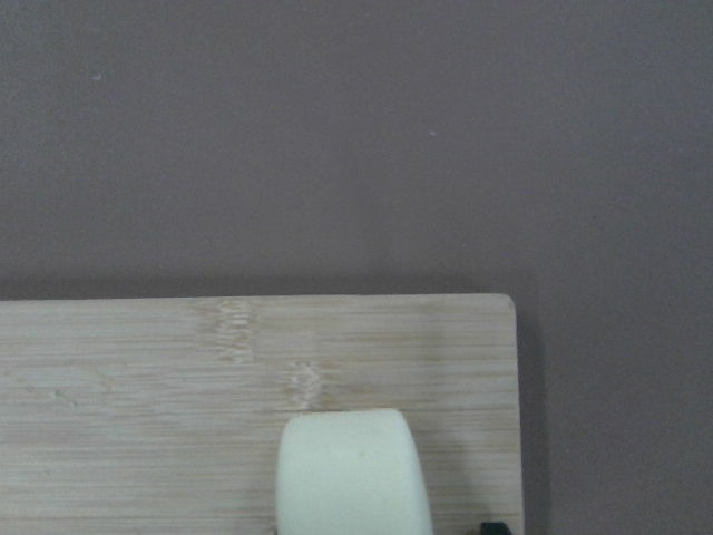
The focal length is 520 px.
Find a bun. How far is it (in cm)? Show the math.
Location: (352, 473)
Endpoints: (276, 472), (422, 472)
Size in the image = 422 - 276 = 146 px
True size: about 3.8 cm
Distance from the camera = focal length * true size / size in the image = 520 * 3.8 / 146 = 13.5 cm
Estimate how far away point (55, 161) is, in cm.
17.4
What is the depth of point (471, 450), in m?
0.15
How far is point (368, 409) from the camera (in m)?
0.15
